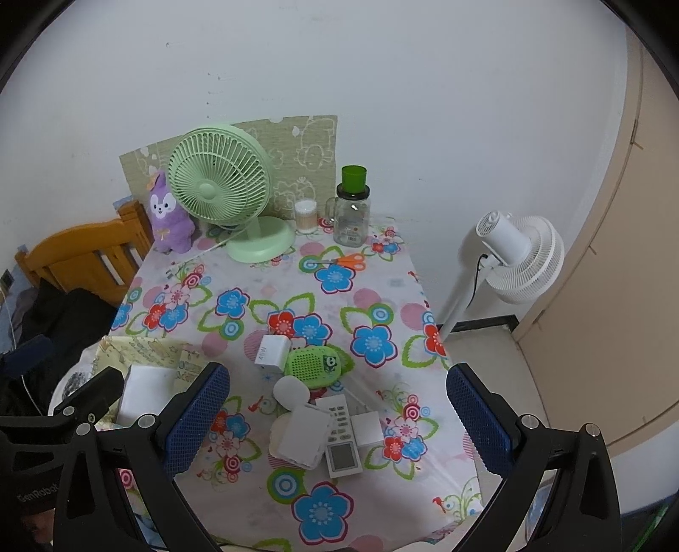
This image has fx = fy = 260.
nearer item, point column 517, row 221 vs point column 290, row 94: Point column 290, row 94
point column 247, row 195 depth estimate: 0.413 meters
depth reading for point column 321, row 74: 0.424 meters
